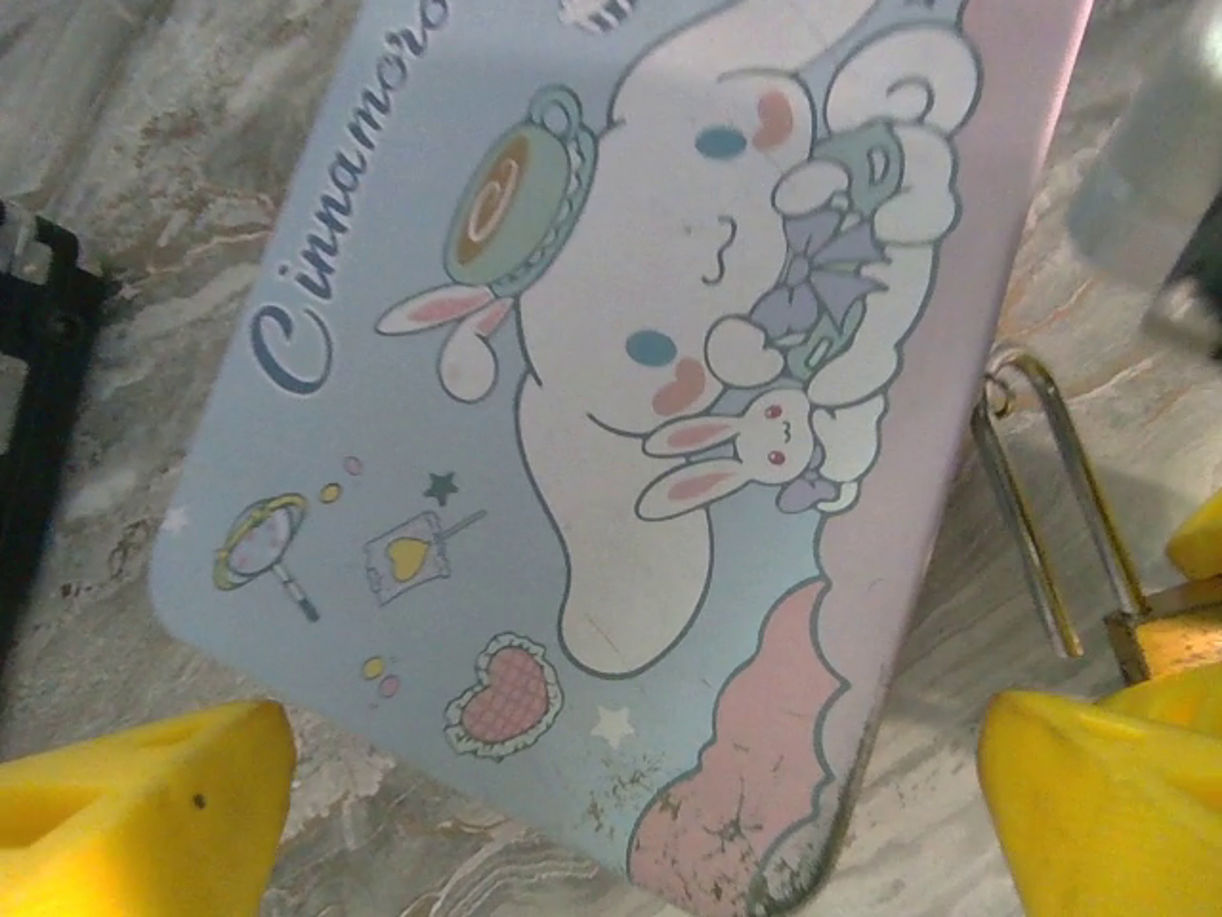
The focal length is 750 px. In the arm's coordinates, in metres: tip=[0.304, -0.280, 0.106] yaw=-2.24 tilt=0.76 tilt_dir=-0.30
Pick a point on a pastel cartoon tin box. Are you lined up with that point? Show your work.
Pastel cartoon tin box: at (575, 383)
Going straight down, the gripper lands at: (657, 733)
Offset right in the image ≈ -0.011 m
Offset up in the image ≈ 0.051 m
Image right, in the arm's axes = (cos(yaw), sin(yaw)) = (cos(-2.24), sin(-2.24)) = (-0.620, -0.784)
Image up, in the arm's axes = (-sin(yaw), cos(yaw)) = (0.784, -0.620)
Move = offset right * image right + offset up * image up = -0.011 * (-0.620, -0.784) + 0.051 * (0.784, -0.620) = (0.047, -0.023) m
New position = tip + move = (0.304, -0.280) + (0.047, -0.023) = (0.351, -0.303) m
Distance to move = sqrt(0.047^2 + (-0.023)^2) = 0.052 m
Lined up (within 0.02 m)? 0.052 >= 0.02, so no
